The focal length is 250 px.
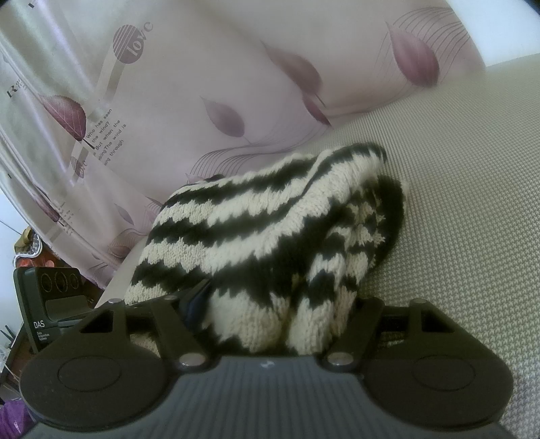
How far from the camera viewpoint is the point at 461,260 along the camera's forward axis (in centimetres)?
10.6

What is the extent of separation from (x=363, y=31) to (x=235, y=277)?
30.5 cm

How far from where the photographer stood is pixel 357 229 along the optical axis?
0.374 ft

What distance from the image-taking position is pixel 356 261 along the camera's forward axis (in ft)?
0.346

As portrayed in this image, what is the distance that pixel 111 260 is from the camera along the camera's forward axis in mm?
822

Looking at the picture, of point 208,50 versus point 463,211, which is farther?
point 208,50

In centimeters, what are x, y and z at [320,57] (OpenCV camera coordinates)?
(6.3, -19.9, 24.7)

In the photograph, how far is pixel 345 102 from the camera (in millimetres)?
290

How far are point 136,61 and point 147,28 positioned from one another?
67 mm

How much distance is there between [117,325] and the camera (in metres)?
0.066

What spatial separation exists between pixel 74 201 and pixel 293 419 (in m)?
0.897

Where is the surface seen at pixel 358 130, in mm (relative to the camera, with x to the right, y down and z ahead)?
(113, -116, 282)

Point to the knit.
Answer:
(263,230)

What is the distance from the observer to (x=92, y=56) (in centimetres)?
31.0

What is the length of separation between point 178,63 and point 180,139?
14.9 cm

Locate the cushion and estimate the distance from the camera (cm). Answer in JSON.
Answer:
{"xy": [473, 203], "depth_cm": 11.9}

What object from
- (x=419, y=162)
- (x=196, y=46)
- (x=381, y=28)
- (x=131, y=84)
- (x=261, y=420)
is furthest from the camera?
(x=131, y=84)

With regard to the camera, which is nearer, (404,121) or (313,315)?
(313,315)

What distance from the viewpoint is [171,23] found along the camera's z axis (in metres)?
0.265
